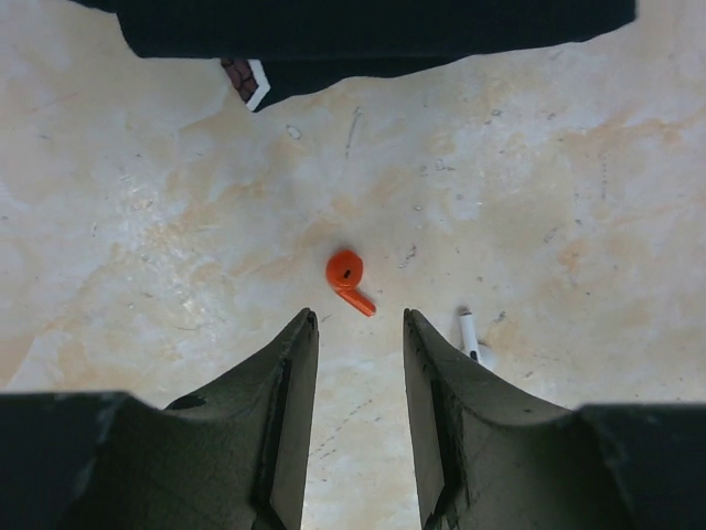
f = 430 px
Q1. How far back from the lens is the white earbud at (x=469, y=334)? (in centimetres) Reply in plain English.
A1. In camera coordinates, the white earbud at (x=469, y=334) has a depth of 19.2 centimetres.

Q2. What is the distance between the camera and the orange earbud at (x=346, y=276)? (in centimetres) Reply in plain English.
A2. The camera sees the orange earbud at (x=346, y=276) at a depth of 18.1 centimetres.

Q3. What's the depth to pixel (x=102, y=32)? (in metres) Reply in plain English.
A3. Seen from the camera, pixel (x=102, y=32) lies at a depth of 0.146 metres.

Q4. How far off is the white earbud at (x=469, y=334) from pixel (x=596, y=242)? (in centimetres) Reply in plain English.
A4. Between pixel (x=596, y=242) and the white earbud at (x=469, y=334), the distance is 6.9 centimetres.

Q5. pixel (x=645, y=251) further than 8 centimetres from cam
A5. yes

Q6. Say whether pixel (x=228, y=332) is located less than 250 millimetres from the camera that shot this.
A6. yes

